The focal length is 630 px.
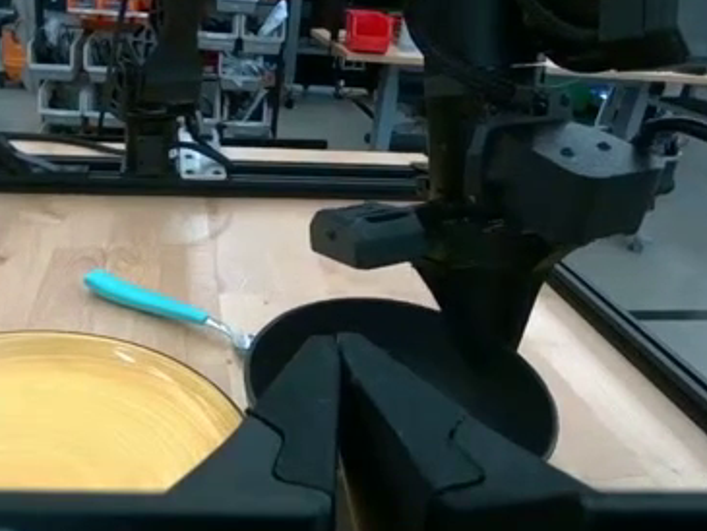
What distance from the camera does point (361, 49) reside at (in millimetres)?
2253

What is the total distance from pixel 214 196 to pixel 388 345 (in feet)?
1.21

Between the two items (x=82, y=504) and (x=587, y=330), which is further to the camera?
(x=587, y=330)

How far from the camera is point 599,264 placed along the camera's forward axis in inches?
105.60

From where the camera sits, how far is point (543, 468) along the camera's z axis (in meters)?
0.07

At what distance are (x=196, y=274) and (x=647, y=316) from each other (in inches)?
84.82

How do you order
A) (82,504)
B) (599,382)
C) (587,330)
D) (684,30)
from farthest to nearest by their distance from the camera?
(587,330) → (599,382) → (684,30) → (82,504)

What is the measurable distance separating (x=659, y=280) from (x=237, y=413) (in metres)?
2.60

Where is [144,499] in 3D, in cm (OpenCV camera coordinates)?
(-1.2, 1.3, 3.4)

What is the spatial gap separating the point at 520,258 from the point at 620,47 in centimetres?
10.4

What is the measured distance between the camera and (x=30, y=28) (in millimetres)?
2088

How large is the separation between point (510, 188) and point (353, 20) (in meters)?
2.18

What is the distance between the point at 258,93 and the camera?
2.27 meters

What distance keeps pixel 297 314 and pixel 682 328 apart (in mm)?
2270

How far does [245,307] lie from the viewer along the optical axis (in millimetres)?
486

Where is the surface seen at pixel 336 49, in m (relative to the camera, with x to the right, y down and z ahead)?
(-0.072, -0.794, 2.292)

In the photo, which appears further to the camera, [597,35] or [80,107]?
[80,107]

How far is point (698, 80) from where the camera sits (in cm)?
271.0

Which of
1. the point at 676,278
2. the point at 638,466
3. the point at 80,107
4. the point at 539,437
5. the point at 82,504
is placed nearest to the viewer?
the point at 82,504

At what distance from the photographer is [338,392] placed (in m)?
0.08

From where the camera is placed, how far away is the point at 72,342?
14.76 inches

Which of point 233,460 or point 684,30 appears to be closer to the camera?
point 233,460

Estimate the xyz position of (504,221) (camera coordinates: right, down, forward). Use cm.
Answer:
(6.9, -2.1, 30.4)
